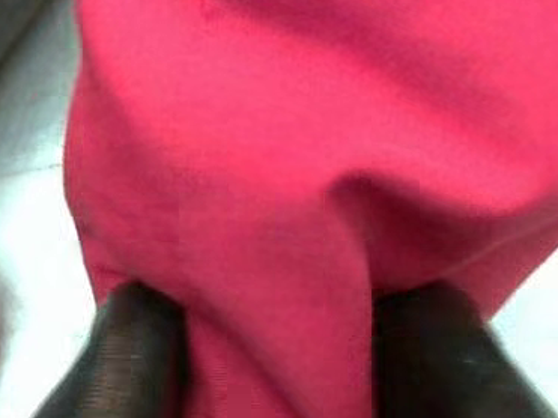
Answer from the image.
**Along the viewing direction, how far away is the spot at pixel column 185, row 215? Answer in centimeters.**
6.5 cm

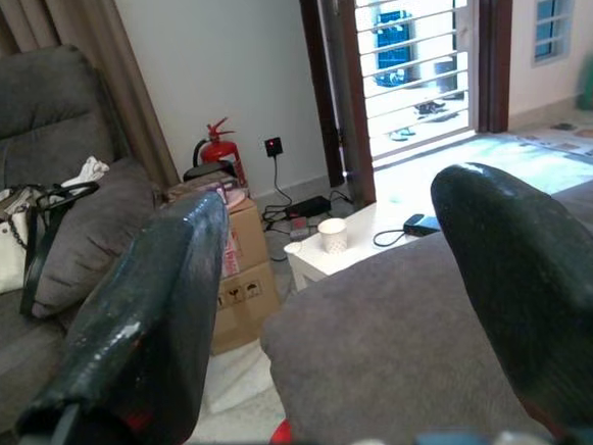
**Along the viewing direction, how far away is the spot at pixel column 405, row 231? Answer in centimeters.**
94.7 cm

